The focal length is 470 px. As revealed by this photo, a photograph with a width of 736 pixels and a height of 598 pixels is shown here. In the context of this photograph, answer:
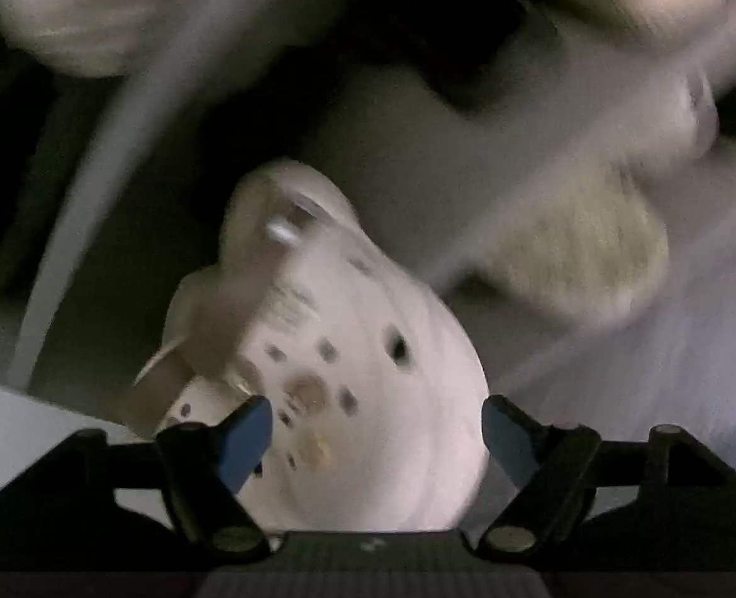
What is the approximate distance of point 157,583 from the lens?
0.045 meters

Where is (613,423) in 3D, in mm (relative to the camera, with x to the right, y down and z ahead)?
(281, 142, 472)

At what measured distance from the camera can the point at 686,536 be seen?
0.049 metres

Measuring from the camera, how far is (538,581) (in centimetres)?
4.7

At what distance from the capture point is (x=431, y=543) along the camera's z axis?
5.7 centimetres

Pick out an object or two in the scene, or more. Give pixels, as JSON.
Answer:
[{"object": "cream clog", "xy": [368, 382]}]

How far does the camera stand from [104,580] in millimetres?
44

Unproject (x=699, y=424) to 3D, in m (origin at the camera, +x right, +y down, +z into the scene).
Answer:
(0.353, 0.132, 0.395)

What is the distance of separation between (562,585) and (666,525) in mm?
21

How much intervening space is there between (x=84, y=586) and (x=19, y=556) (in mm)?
13

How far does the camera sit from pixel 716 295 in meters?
0.420

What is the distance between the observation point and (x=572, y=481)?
0.072 metres

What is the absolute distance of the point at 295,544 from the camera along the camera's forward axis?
0.186ft
